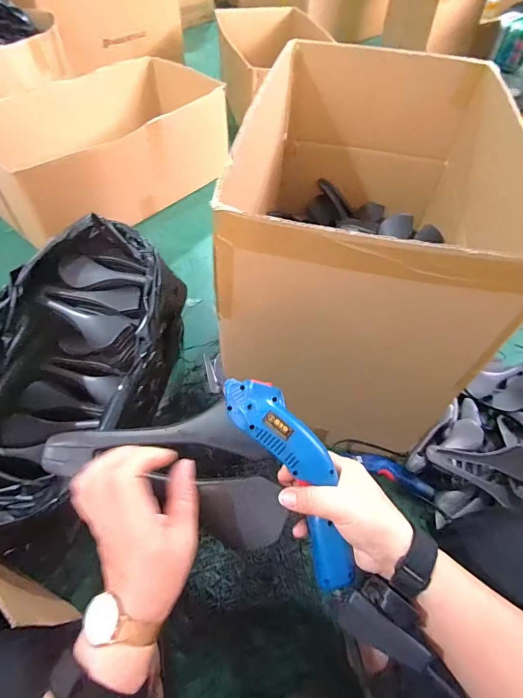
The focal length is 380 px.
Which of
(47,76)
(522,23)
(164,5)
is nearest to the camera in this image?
(47,76)

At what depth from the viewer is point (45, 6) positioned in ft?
4.80

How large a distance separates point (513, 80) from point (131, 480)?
9.402ft

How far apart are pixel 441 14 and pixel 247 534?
2.50 meters

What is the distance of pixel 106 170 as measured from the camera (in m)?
1.16

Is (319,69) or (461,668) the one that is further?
(319,69)

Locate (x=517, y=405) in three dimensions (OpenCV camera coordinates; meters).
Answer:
(0.619, 0.136, 0.932)

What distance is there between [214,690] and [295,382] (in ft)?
1.77

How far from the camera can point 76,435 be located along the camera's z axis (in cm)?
36.2

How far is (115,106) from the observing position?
150.2 centimetres

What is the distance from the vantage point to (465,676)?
31.5 centimetres

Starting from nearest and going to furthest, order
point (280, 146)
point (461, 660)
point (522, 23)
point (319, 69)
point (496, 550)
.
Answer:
point (461, 660), point (496, 550), point (319, 69), point (280, 146), point (522, 23)

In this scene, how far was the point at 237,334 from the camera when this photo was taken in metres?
0.72

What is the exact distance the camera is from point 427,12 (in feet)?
6.08

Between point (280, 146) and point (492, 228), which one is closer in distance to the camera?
point (492, 228)

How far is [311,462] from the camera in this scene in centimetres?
35.5

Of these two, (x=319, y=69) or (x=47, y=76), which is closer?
(x=319, y=69)

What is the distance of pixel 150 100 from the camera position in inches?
60.09

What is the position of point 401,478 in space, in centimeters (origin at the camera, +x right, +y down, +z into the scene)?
(29.9, 27.5, 83.2)

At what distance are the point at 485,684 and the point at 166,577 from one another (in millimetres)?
261

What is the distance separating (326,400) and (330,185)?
566 millimetres

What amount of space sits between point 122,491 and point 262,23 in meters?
2.17

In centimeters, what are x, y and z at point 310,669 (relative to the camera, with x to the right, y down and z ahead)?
(8.3, 54.6, 67.8)
